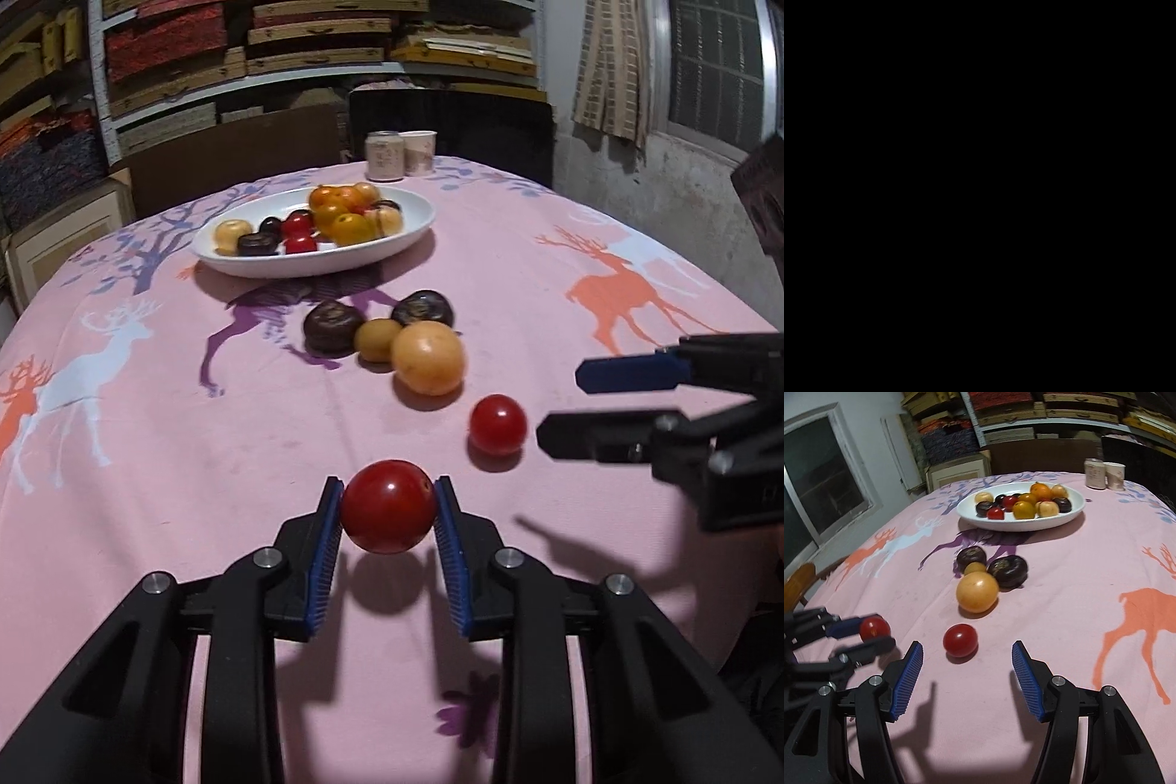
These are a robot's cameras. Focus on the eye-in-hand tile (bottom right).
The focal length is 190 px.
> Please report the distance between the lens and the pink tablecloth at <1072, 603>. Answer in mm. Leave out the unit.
173
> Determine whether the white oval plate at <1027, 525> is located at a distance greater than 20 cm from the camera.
yes
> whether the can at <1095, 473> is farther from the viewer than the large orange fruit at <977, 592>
yes
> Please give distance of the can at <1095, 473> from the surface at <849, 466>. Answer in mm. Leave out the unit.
1615
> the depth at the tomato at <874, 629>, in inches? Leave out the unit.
5
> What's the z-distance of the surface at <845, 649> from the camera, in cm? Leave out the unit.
11
